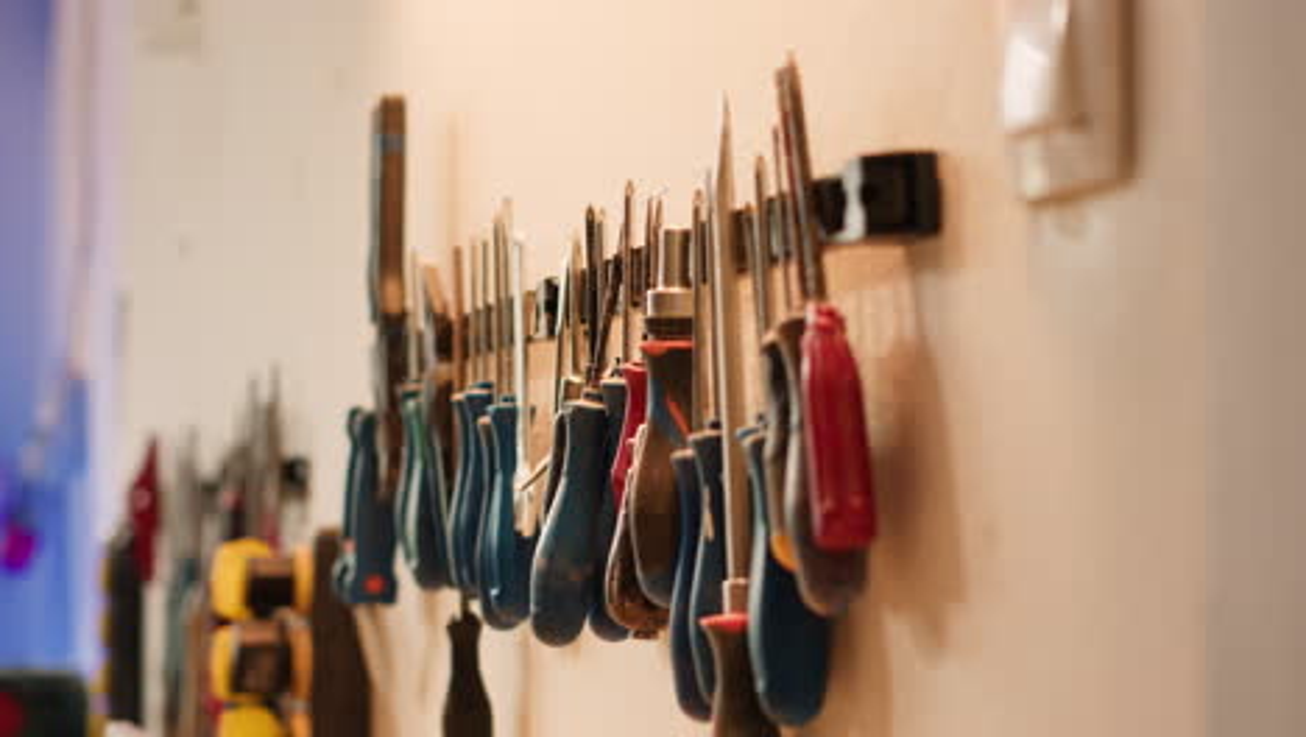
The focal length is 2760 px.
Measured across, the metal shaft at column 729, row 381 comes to 7 mm.
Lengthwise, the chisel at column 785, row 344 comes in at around 205 mm.
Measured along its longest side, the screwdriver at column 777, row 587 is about 224 mm.
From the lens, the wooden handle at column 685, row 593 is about 1182 mm away.
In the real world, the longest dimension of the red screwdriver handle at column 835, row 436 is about 93 mm.
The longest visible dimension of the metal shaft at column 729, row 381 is 209 mm.
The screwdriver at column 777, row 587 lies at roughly 1085 mm from the camera.
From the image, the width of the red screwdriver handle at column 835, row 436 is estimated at 23 mm.
